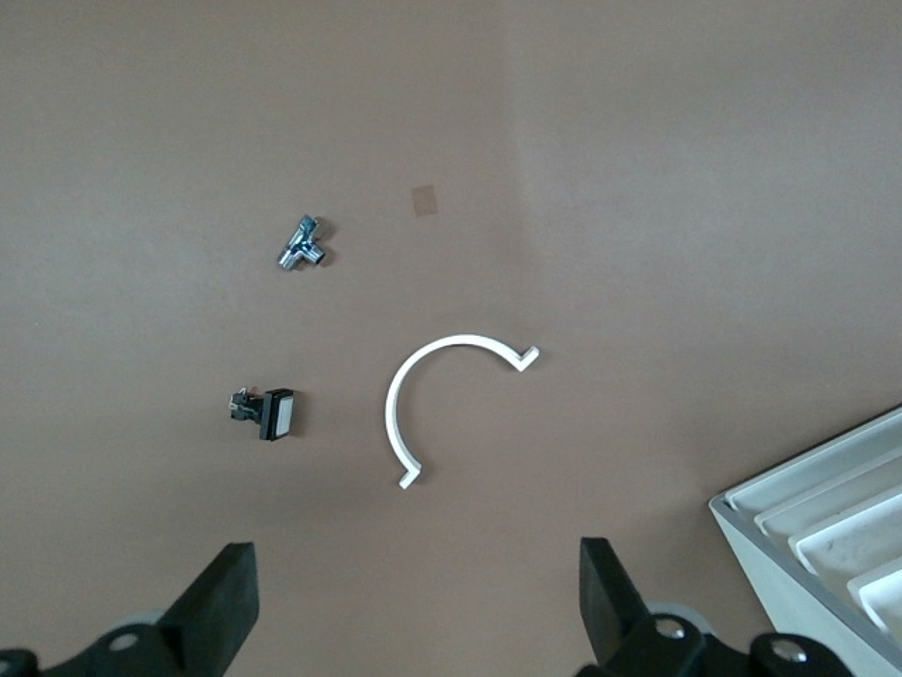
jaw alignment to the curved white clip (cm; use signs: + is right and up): [2, 3]
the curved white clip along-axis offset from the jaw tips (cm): 40
